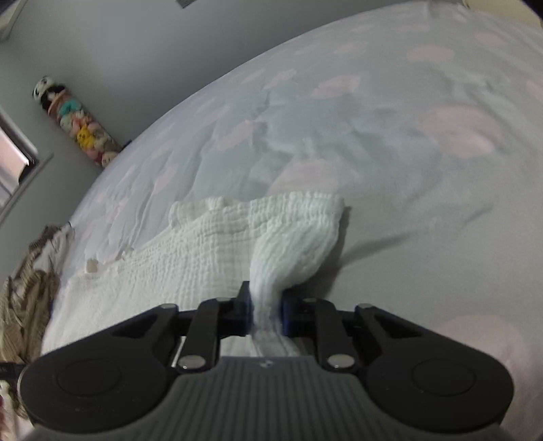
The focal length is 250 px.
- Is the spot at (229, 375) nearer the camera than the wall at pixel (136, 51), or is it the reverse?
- The spot at (229, 375)
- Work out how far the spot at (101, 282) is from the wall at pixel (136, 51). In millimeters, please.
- 1804 mm
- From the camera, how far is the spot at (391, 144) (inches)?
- 7.3 in
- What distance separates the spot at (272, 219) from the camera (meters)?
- 0.175 m
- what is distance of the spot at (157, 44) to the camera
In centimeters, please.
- 128.0 cm
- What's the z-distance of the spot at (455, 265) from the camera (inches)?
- 4.3 in
